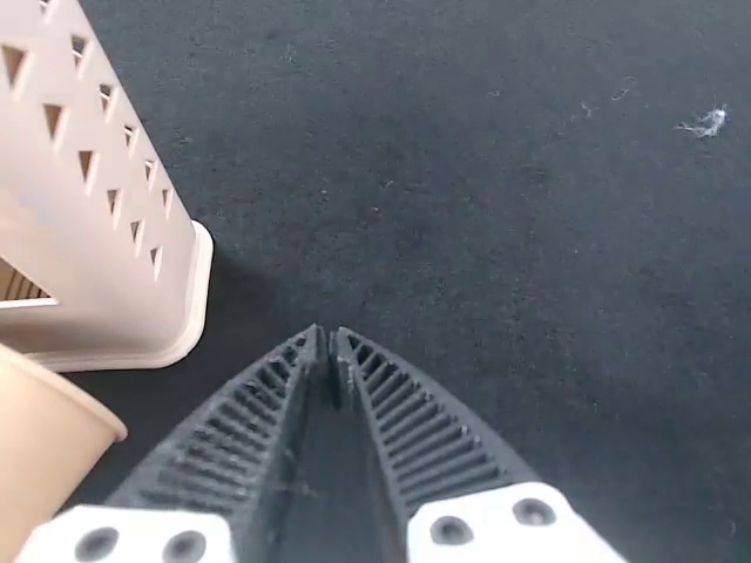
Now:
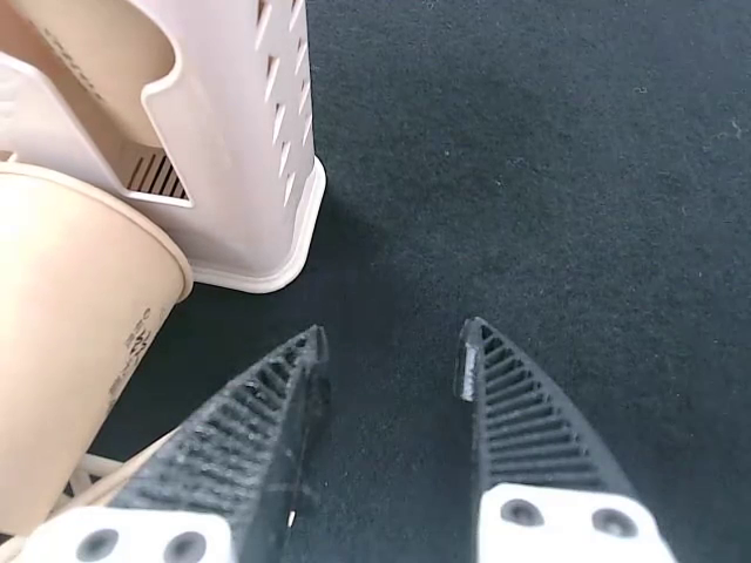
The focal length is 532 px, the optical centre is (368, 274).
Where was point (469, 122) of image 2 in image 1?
[341, 158]
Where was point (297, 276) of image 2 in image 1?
[198, 341]
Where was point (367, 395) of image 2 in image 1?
hidden
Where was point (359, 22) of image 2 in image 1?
[225, 88]
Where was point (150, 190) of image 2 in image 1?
[15, 295]
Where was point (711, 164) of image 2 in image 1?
[569, 147]
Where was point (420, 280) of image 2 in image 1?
[318, 317]
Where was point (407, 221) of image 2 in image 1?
[297, 263]
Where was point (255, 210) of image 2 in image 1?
[119, 291]
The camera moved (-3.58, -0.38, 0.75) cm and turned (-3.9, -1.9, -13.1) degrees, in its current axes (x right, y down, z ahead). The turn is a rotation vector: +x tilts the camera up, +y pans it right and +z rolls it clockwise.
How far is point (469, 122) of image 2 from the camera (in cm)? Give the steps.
Match in image 1: (341, 158)
Lens distortion: small
Without the rotation = (341, 158) rotated by (3.9, 1.9, 13.1) degrees = (390, 119)
Disparity in x = 390 - 469 = -79 px
Pixels from centre = 390 - 368 = 22 px
Depth = (focal length * move right - pixels from centre * move ahead) / disparity = (532 * (-3.58) - 22 * 0.75) / (-79) = (-1904.56 - 16.5) / (-79) = -1921.06 / (-79) = 24.3 cm
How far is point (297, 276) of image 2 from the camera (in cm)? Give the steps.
Match in image 1: (198, 341)
Lens distortion: small
Without the rotation = (198, 341) rotated by (3.9, 1.9, 13.1) degrees = (211, 267)
Disparity in x = 211 - 297 = -86 px
Pixels from centre = 211 - 368 = -157 px
Depth = (focal length * move right - pixels from centre * move ahead) / disparity = (532 * (-3.58) - (-157) * 0.75) / (-86) = (-1904.56 - (-117.75)) / (-86) = -1786.81 / (-86) = 20.8 cm
